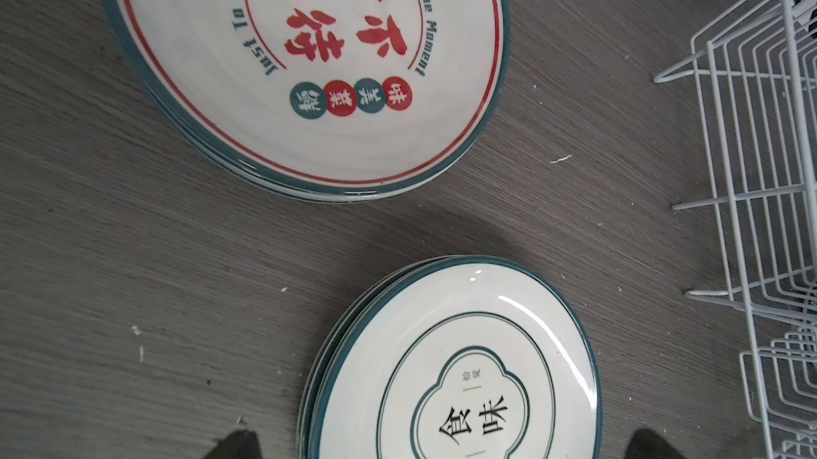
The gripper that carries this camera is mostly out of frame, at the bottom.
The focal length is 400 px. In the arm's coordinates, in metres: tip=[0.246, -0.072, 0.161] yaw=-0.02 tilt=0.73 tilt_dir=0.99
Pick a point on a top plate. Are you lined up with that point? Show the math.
Top plate: at (310, 22)
Where the gripper would land if it went straight down: (341, 374)
Gap right in the image ≈ -0.018 m
Gap up in the image ≈ 0.164 m
Image right, in the arm's axes = (cos(yaw), sin(yaw)) = (cos(-0.02), sin(-0.02)) = (1.000, -0.020)
Image up, in the arm's axes = (-sin(yaw), cos(yaw)) = (0.020, 1.000)
Move = gap right × image right + gap up × image up = -0.018 × (1.000, -0.020) + 0.164 × (0.020, 1.000) = (-0.015, 0.164) m
New position = tip + move = (0.246, -0.072) + (-0.015, 0.164) = (0.231, 0.092) m
Distance to move = √((-0.015)² + 0.164²) = 0.165 m
Lined up (within 0.02 m)? 0.165 ≥ 0.02, so no
